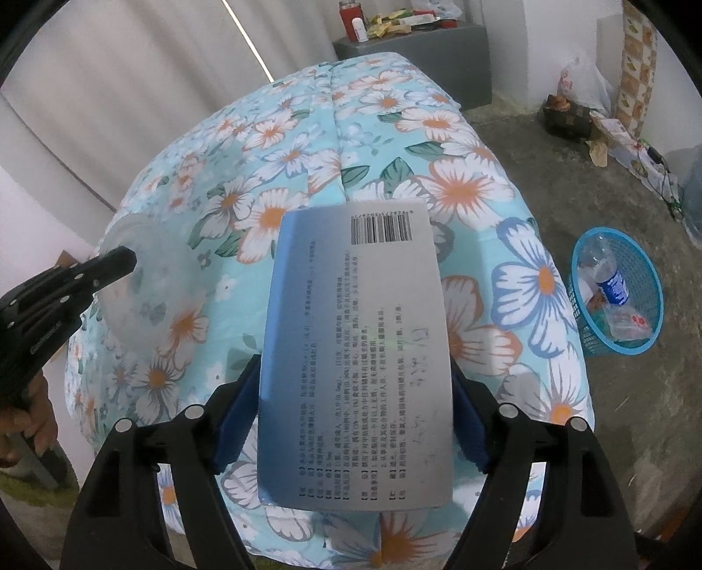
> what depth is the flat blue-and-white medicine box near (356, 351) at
94 millimetres from the camera.
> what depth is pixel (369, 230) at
116 millimetres from the camera.
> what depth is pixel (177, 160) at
339 millimetres from the camera.
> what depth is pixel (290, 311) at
106 millimetres from the camera.
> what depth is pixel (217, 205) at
214 millimetres from the camera.
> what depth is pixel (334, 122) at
224 millimetres from the camera.
